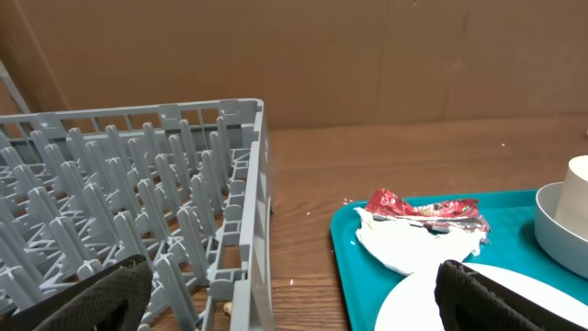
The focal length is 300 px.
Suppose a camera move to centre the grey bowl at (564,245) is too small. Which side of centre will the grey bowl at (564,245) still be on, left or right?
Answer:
right
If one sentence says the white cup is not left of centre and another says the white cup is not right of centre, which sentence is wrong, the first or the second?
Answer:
the second
